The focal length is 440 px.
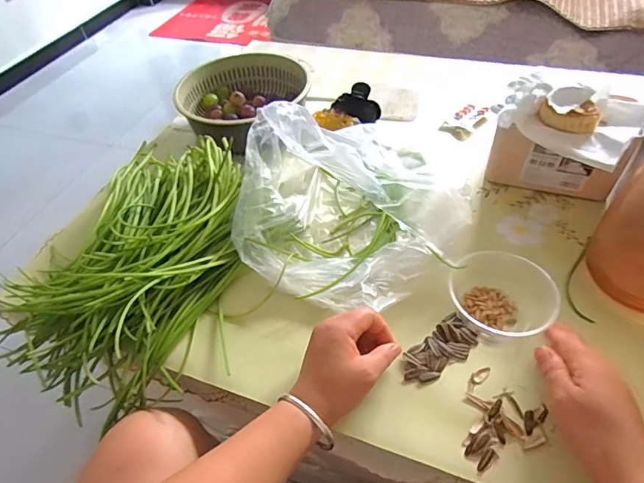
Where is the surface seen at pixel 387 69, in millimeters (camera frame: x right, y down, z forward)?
(136, -358, 929)

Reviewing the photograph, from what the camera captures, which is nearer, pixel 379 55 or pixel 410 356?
pixel 410 356

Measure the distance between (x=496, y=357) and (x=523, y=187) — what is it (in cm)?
28.2

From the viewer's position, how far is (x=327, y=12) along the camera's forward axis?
1.38 m

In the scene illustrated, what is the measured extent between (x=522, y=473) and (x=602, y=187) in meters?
0.39

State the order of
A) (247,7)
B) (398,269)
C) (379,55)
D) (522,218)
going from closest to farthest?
(398,269) → (522,218) → (379,55) → (247,7)

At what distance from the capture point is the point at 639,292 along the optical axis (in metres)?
0.50

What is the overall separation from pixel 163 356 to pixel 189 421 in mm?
80

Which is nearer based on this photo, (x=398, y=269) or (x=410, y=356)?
(x=410, y=356)

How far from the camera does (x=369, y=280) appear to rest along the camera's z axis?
20.51 inches

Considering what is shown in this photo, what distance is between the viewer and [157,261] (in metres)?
0.50

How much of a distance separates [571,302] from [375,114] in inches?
17.16

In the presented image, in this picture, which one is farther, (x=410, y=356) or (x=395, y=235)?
(x=395, y=235)

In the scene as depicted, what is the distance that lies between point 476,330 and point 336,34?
3.873ft

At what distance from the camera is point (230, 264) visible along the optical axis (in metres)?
0.55

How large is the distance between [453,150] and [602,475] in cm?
48.8

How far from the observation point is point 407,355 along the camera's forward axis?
47.6cm

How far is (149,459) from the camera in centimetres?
41.9

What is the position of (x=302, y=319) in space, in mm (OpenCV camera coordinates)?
(-23, 92, 520)

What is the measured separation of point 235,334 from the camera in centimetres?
50.3

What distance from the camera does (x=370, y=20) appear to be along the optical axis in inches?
51.08

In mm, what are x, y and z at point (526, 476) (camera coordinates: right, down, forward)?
(178, 205, 394)

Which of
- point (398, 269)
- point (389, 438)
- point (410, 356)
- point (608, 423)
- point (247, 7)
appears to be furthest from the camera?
point (247, 7)
